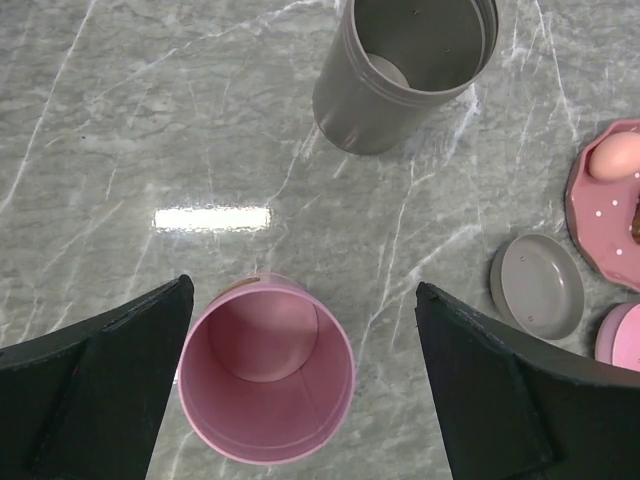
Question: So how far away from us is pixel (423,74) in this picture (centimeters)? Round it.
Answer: 37 centimeters

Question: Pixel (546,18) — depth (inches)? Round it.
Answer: 17 inches

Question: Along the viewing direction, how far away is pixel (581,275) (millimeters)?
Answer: 419 millimeters

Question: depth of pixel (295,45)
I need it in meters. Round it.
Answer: 0.40 meters

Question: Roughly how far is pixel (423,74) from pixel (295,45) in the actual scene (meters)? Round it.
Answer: 0.13 meters

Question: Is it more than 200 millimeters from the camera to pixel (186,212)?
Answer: yes

